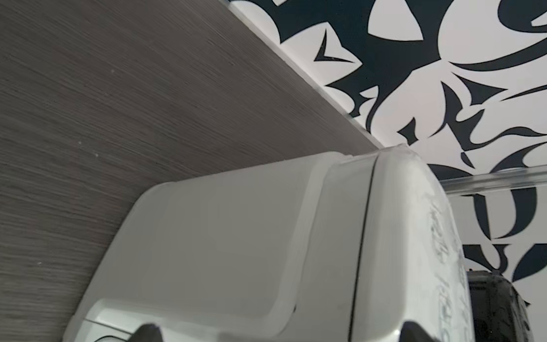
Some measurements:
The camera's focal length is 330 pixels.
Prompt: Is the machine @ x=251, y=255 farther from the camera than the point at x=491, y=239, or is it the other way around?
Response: the point at x=491, y=239

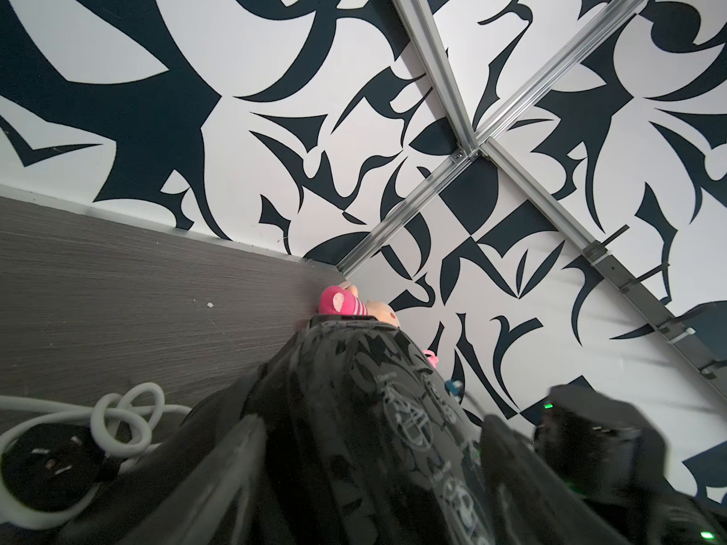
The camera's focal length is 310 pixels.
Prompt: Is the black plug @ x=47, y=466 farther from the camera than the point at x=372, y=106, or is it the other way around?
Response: the point at x=372, y=106

